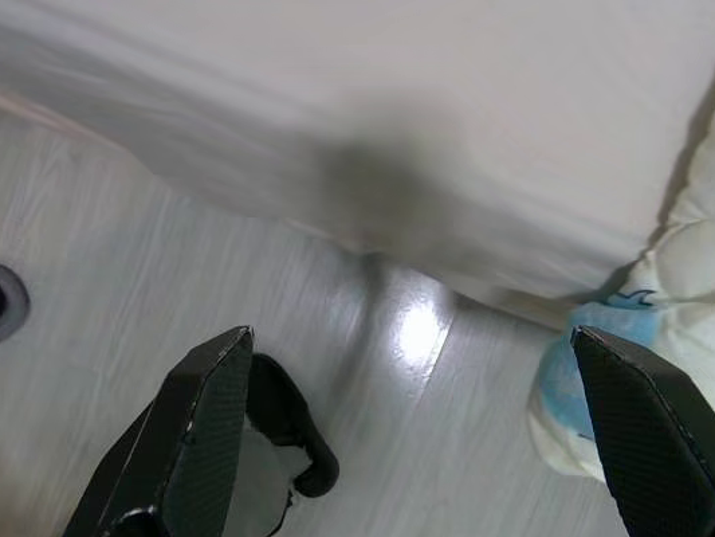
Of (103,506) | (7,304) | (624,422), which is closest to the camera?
(103,506)

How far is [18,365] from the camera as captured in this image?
62.1cm

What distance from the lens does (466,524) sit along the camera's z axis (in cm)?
61.5

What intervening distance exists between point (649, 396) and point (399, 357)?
21.62 inches

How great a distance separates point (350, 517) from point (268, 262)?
30.8 cm

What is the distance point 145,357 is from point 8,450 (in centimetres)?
19.8

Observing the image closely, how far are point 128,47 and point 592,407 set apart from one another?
231 mm

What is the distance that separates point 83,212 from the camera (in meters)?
0.63

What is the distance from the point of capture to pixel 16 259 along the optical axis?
0.62 m

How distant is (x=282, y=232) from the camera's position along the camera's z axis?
627mm

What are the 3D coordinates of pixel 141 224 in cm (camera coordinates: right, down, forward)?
(-24.7, -5.0, 62.7)

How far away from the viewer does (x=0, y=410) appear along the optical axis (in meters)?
0.64

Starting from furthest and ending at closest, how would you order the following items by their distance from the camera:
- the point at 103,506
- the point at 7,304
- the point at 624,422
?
the point at 7,304
the point at 624,422
the point at 103,506

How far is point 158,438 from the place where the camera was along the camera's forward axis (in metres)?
0.07

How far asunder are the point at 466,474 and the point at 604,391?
569 millimetres

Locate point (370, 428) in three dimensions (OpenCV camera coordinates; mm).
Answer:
(16, 185, 624)

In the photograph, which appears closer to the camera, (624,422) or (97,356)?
(624,422)

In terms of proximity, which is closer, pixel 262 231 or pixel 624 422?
pixel 624 422

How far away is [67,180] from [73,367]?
0.21 m

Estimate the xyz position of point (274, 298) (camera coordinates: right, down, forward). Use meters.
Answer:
(-0.095, 0.035, 0.623)

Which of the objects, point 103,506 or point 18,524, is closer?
point 103,506

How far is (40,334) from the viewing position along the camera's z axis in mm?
615

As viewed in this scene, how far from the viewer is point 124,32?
0.23 m
